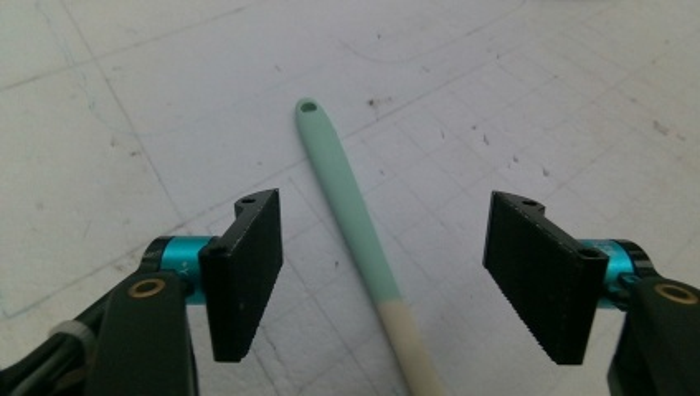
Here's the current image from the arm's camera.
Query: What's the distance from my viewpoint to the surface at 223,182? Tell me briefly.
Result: Estimated at 6.1 inches.
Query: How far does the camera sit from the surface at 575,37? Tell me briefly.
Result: Roughly 8.7 inches from the viewpoint.
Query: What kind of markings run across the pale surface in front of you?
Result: Thin, faint crossing lines
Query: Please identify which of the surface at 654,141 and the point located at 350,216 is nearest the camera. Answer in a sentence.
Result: The closer one is the point located at 350,216.
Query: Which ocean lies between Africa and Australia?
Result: The Indian Ocean lies between Africa and Australia.
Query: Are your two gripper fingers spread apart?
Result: Yes, they're apart
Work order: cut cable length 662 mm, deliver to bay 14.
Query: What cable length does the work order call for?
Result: The work order calls for a cable length of 662 mm.
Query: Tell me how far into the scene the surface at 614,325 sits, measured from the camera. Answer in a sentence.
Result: It's roughly 4.6 inches from the lens.
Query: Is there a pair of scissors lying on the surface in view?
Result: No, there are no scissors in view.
